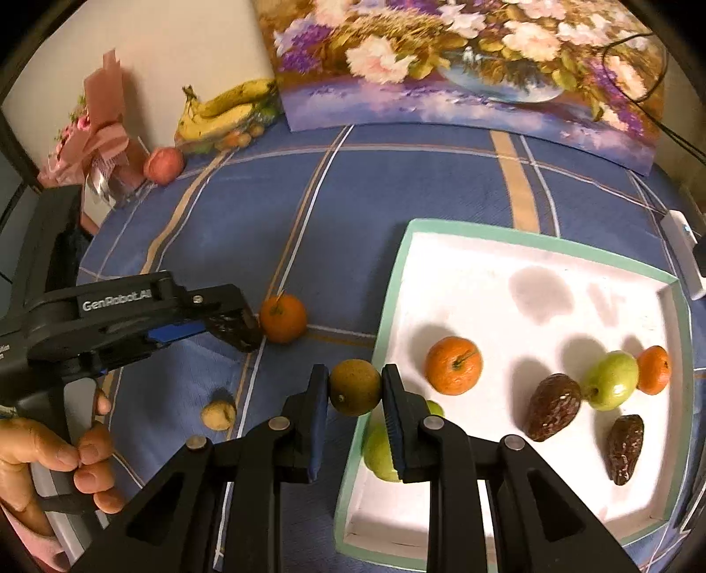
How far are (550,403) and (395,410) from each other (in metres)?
0.108

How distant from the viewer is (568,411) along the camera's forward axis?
11.1cm

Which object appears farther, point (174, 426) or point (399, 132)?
point (399, 132)

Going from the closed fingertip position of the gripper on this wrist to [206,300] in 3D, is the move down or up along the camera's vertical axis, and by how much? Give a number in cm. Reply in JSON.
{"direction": "up", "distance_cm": 3.8}

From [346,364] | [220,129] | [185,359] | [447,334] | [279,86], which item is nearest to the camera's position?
[346,364]

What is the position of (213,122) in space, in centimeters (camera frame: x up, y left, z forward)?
(29.6, 22.7, 32.9)

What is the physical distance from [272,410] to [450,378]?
12.5cm

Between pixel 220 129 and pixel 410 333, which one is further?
pixel 220 129

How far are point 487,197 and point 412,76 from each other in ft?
0.637

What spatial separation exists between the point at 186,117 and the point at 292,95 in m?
0.227

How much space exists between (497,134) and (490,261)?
0.213 meters

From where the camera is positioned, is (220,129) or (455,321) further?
(220,129)

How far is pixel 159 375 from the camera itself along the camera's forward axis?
0.214 m

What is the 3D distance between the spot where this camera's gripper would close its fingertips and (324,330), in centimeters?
7.6

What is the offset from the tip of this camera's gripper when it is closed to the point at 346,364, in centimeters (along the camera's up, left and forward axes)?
(1.0, 0.3, -1.6)

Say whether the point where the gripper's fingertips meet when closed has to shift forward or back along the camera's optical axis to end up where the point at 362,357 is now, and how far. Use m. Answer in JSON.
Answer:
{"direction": "forward", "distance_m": 0.056}

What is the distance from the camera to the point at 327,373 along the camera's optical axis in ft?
0.365

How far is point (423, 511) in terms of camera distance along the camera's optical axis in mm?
129

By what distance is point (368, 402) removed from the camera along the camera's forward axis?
108 millimetres

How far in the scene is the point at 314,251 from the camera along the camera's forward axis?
23.3cm

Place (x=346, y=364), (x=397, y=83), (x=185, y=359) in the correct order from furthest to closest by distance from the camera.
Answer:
(x=397, y=83) → (x=185, y=359) → (x=346, y=364)

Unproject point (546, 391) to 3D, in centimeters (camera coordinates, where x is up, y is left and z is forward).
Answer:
(-5.2, -11.5, 12.3)

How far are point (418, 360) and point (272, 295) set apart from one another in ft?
0.429

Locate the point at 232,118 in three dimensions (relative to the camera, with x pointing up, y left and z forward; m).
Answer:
(0.290, 0.188, 0.323)

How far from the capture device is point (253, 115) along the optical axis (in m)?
0.333

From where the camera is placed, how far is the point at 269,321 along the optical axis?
183 millimetres

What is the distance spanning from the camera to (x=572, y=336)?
0.152 meters
